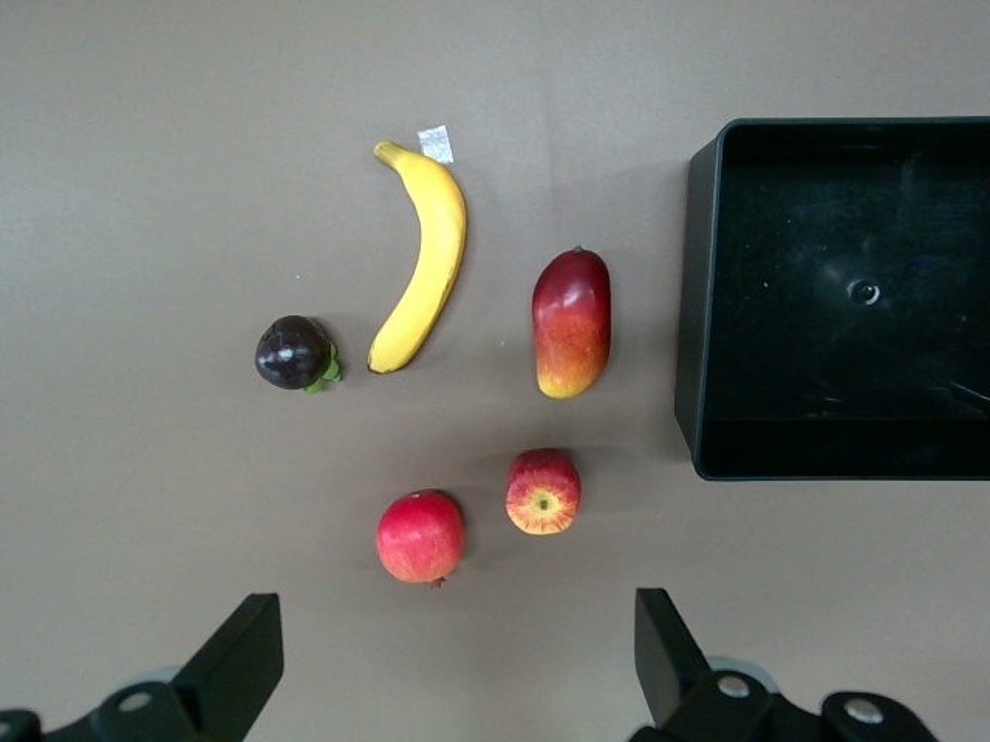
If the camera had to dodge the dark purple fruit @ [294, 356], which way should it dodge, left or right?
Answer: Right
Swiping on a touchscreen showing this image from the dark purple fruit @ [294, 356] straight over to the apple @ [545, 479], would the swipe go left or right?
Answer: Right
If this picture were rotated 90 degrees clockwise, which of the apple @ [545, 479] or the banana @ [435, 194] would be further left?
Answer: The apple
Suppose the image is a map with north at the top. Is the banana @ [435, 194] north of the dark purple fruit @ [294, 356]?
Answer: Yes
